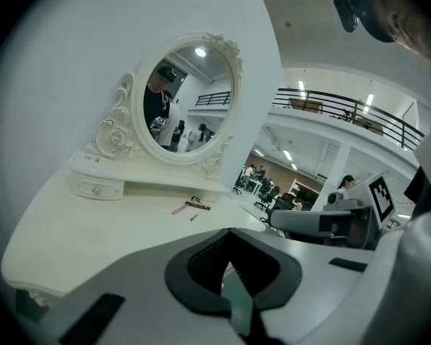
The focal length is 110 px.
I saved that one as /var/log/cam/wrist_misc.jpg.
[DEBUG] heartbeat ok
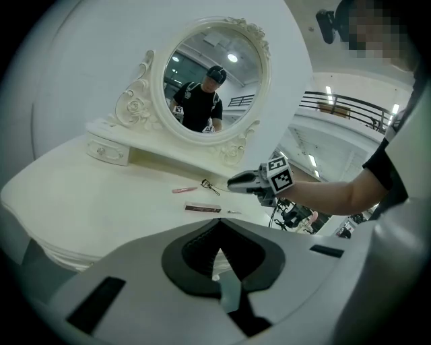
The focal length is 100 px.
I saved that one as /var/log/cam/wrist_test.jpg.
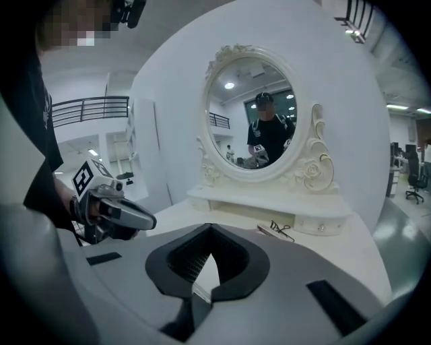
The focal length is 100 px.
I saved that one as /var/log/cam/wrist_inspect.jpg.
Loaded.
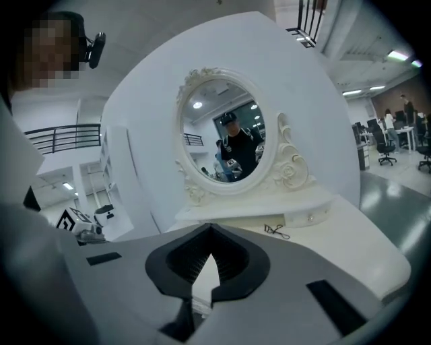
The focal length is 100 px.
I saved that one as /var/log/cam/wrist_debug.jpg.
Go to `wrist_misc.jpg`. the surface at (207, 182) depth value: 68 centimeters
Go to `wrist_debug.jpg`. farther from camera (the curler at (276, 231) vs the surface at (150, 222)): the surface at (150, 222)
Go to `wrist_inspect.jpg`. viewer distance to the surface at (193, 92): 62 centimeters
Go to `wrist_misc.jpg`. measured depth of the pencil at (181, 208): 47 centimeters
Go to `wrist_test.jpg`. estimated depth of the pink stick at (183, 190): 36 centimeters
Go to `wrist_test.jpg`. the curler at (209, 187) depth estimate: 47 centimeters
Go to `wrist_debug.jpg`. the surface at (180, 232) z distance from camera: 8 centimeters
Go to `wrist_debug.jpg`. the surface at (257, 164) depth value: 44 centimeters
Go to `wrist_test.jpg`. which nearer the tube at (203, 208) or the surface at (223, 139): the tube at (203, 208)
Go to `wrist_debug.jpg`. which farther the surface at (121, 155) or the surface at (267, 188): the surface at (121, 155)
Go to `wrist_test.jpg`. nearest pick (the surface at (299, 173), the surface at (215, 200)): the surface at (215, 200)
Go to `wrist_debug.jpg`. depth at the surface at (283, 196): 38 centimeters
